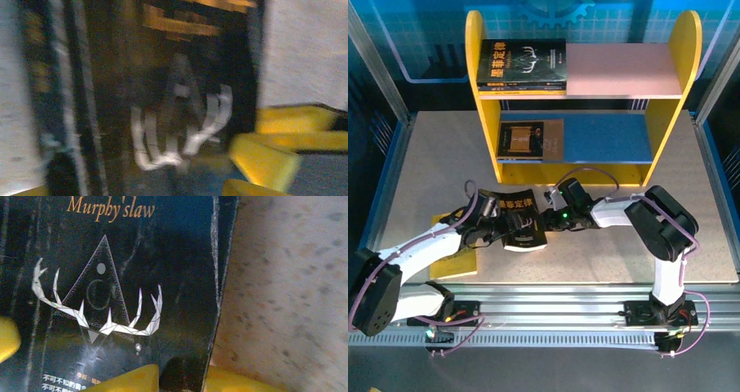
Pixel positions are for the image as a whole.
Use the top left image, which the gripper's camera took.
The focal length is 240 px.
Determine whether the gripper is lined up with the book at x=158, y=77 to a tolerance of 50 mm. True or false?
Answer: true
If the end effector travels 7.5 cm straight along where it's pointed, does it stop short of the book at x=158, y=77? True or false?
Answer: false
